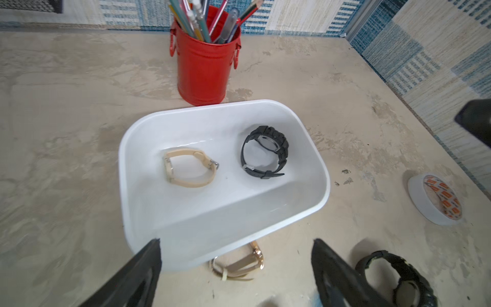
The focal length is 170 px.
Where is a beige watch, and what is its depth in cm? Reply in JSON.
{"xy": [168, 170], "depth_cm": 23.0}
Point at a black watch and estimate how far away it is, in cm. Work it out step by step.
Location: (276, 138)
Edge pixels: (259, 177), (270, 126)
Size in pixels = sqrt((270 - 259)^2 + (177 - 126)^2) = 52 px
Physical size: about 7.6 cm
Depth = focal length * physical size / size in pixels = 170 * 7.6 / 52 = 24.8 cm
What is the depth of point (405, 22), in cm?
47.9
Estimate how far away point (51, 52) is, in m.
0.288
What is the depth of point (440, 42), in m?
0.432
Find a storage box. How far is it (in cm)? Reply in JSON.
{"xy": [212, 212], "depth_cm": 22.9}
